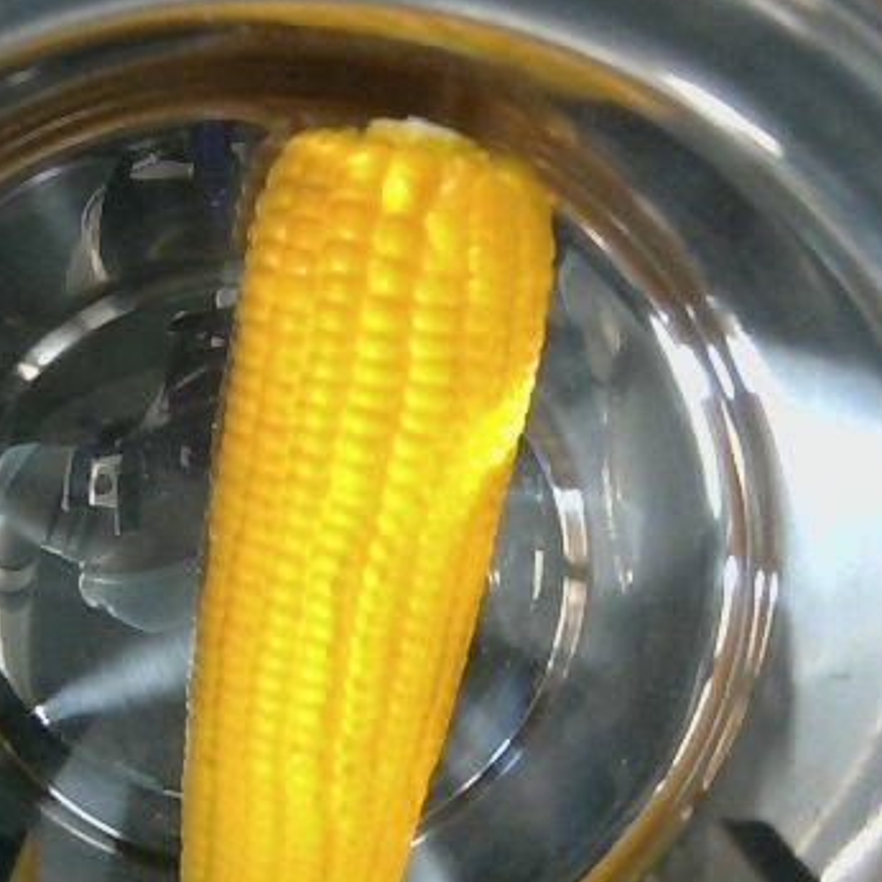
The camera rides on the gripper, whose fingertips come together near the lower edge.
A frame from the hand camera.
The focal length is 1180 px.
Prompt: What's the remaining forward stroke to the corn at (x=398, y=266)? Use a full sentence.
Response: To be level with the corn at (x=398, y=266), the gripper must still advance 2.5 centimetres.

